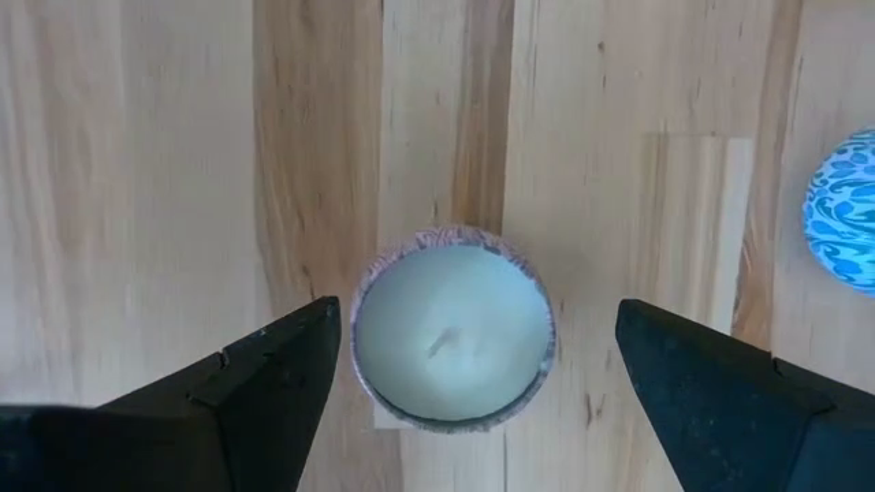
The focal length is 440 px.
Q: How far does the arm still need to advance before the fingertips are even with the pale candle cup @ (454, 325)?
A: 0.023 m
